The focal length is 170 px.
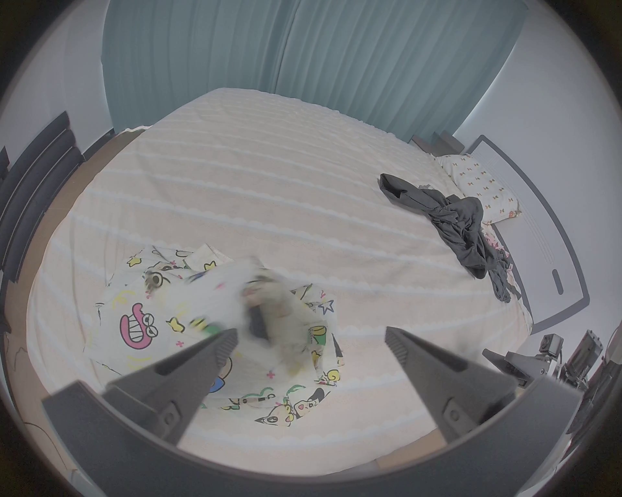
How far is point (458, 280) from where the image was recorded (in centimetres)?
37.7

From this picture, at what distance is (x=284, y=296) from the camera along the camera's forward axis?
0.540 feet

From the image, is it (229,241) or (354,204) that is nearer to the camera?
(229,241)

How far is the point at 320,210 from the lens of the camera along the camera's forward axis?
13.71 inches

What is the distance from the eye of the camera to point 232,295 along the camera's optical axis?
15.1cm

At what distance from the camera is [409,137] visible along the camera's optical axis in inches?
52.14

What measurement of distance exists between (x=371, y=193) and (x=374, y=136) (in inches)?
24.33

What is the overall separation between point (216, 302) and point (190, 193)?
251 millimetres

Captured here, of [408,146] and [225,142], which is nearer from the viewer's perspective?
[225,142]

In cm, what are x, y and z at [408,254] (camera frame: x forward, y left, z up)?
(36.0, -23.1, -1.4)

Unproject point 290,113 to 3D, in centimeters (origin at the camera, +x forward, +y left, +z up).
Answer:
(64.5, 9.0, 62.7)

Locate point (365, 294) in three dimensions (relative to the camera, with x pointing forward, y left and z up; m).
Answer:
(0.275, -0.096, -0.080)

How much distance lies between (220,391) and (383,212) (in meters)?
0.47

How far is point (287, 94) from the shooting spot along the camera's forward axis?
97.2cm

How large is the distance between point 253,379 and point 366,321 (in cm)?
18.7

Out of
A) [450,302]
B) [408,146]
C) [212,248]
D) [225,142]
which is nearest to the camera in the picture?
[212,248]

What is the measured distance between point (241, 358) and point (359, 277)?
0.22m

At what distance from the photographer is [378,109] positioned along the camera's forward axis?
106.5cm

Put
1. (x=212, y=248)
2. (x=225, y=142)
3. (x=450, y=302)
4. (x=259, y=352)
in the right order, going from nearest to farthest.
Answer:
(x=259, y=352) → (x=212, y=248) → (x=450, y=302) → (x=225, y=142)

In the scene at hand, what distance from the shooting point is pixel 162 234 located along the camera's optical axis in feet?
0.73

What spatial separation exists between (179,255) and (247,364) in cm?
18.4

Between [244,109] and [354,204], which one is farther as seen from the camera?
[244,109]

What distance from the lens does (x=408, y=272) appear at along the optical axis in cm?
33.0
